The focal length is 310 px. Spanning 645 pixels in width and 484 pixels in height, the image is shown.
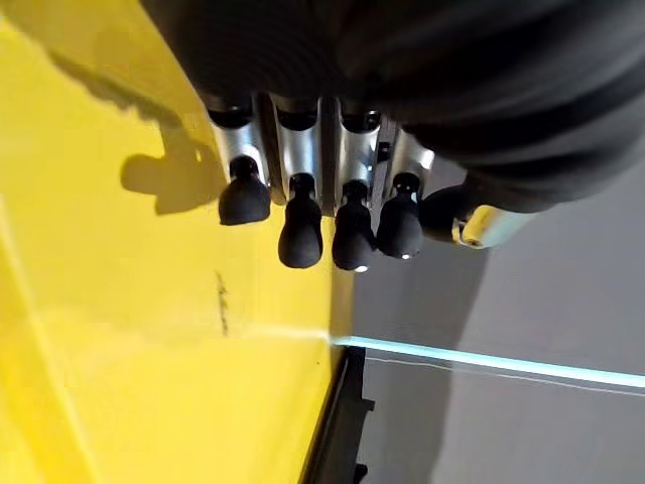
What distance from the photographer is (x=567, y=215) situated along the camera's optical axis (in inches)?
26.35

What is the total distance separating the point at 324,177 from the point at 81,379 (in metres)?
0.09

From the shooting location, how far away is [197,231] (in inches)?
4.54

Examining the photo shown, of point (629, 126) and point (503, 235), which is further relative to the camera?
point (503, 235)

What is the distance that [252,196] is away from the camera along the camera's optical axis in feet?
0.31

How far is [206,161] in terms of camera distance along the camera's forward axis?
11.4 cm

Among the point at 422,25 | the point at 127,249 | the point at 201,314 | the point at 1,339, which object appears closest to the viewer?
the point at 422,25

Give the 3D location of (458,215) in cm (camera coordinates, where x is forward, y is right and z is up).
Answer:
(9.5, 3.8, 1.3)

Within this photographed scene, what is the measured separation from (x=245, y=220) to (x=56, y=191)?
0.143ft

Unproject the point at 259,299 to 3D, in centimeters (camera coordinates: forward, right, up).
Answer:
(17.5, -3.9, -2.2)

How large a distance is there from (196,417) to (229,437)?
0.04 meters

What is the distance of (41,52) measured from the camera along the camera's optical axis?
60mm

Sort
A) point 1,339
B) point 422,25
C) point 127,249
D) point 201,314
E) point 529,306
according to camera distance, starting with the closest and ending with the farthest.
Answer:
point 422,25 < point 1,339 < point 127,249 < point 201,314 < point 529,306

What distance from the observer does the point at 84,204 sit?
0.07m

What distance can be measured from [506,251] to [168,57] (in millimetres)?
765

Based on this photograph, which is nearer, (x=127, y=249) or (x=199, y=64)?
(x=199, y=64)

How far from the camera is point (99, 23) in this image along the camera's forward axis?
0.07 meters

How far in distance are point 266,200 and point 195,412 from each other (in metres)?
0.09

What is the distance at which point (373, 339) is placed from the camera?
83.0 cm

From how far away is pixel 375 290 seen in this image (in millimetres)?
794

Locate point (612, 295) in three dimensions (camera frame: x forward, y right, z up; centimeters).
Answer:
(69.9, 62.7, -7.9)

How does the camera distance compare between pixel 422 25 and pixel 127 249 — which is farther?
pixel 127 249

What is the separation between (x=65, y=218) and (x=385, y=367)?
0.85 m
